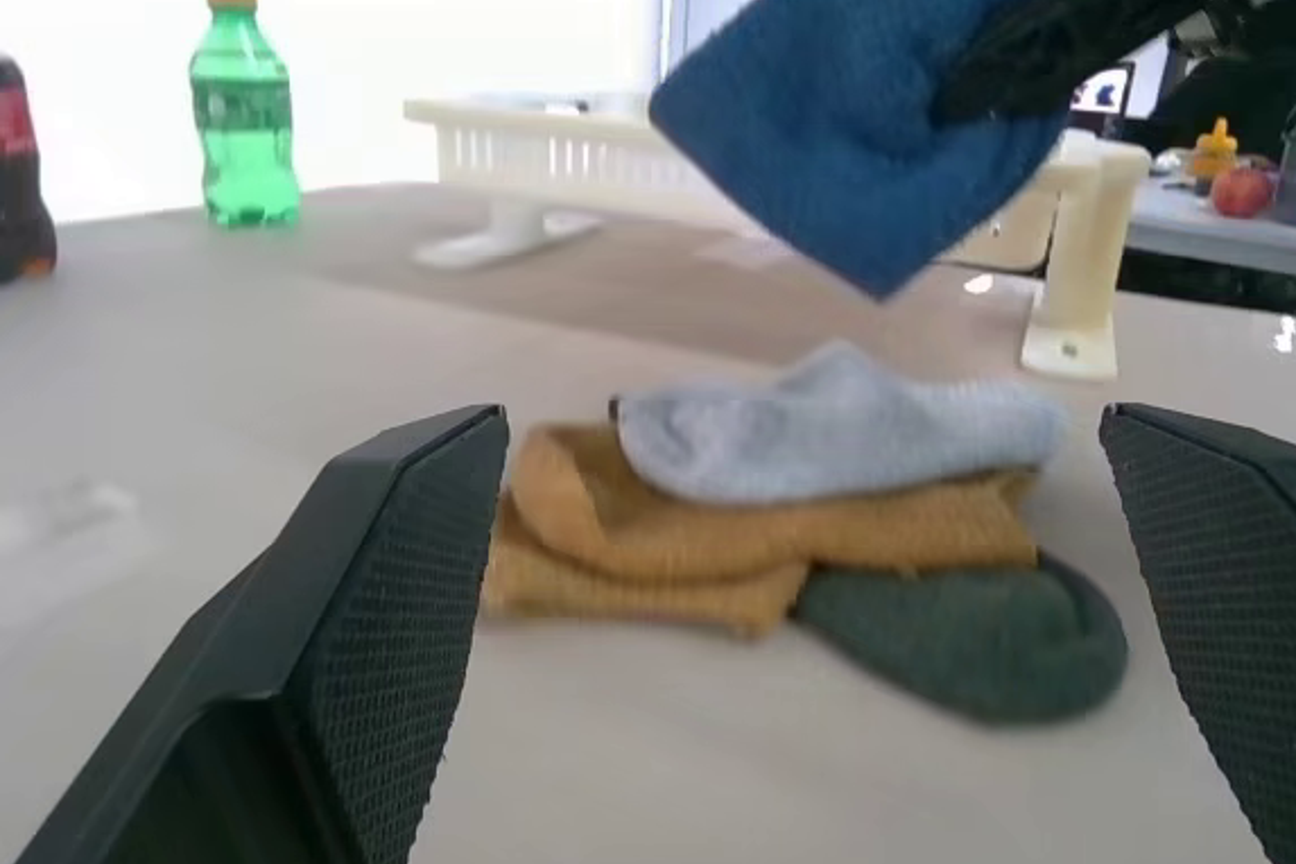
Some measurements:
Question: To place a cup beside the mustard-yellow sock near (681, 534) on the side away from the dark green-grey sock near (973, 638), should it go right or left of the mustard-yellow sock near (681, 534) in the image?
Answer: left

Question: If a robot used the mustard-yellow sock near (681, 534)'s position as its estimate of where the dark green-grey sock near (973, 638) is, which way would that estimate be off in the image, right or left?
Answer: left

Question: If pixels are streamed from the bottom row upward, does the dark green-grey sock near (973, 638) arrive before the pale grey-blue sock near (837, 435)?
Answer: yes

